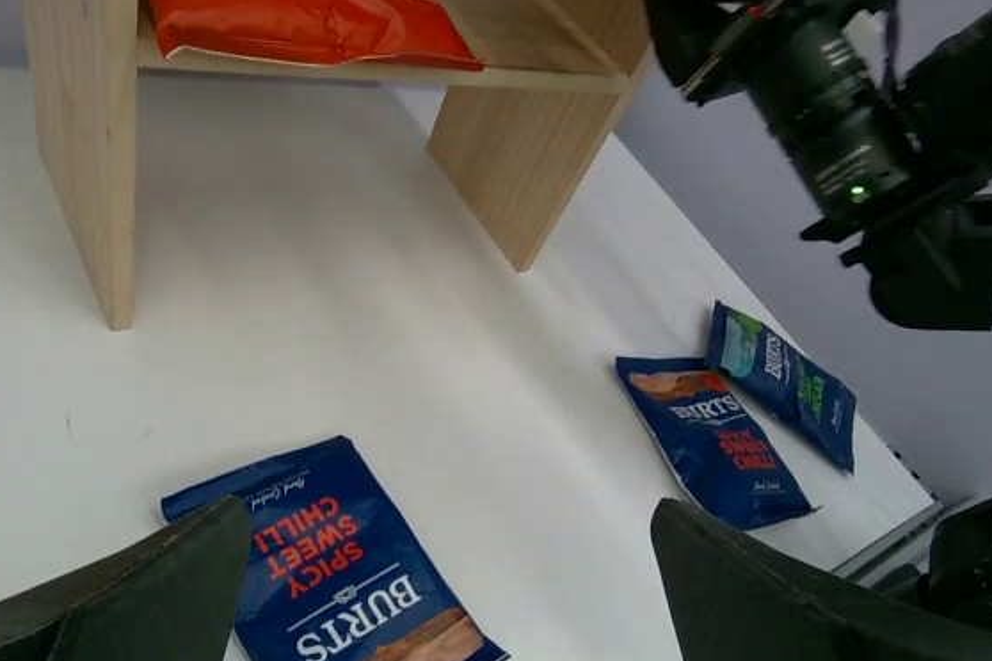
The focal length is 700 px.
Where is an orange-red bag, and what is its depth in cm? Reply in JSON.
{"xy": [326, 29], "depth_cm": 36.5}
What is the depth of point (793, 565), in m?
0.10
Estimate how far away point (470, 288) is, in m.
0.66
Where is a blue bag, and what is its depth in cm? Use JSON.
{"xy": [358, 637], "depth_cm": 40.2}
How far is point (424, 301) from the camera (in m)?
0.63
